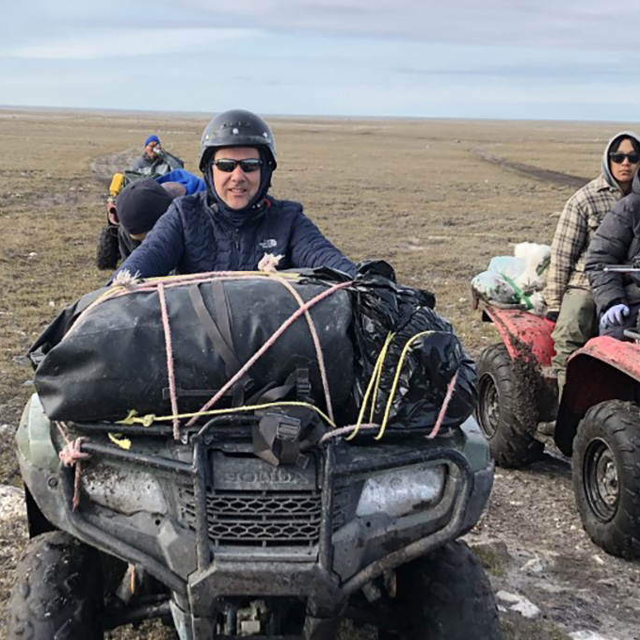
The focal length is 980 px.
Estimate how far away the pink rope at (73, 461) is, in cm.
281.2
